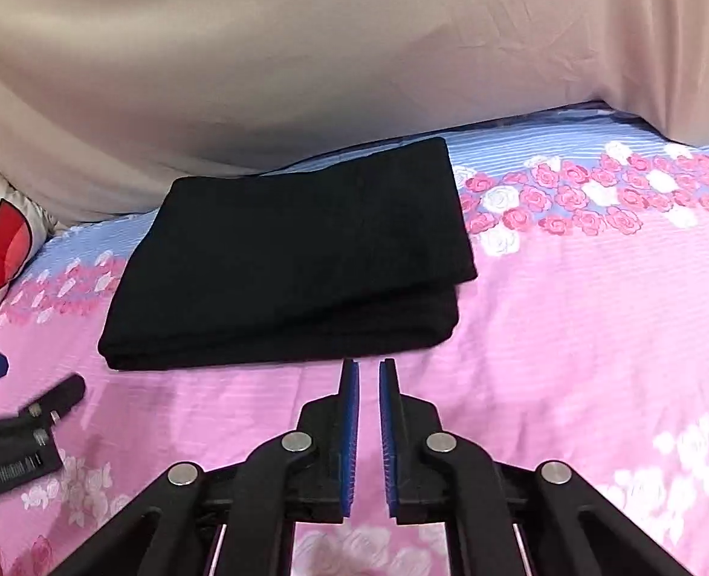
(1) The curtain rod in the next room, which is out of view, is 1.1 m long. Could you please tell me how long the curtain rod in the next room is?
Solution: 1.1 m
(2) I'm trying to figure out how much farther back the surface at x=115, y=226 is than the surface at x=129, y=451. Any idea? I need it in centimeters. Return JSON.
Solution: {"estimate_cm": 29.4}
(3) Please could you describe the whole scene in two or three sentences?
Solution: A neatly folded black textile rests on a pink sheet decorated with pink and white flowers and a blue striped band. Behind it is a large beige fabric surface, and part of a red and black patterned item shows at the left edge. Dark gripper jaws with blue inner edges reach in from the bottom, and another dark mechanical part is visible at the lower left.
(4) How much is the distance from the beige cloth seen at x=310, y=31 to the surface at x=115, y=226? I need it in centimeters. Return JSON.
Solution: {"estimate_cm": 46.1}
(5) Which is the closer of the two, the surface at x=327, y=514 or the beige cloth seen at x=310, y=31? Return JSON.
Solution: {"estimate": "surface at x=327, y=514"}
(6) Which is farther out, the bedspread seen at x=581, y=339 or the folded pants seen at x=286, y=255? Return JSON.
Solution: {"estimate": "folded pants"}
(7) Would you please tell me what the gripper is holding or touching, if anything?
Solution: Nothing that I can see.
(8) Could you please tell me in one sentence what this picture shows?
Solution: It shows a folded black piece of fabric lying on a pink floral sheet, with a gripper's two open jaws in the foreground.
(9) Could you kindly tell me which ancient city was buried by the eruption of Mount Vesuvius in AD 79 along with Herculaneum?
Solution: Pompeii
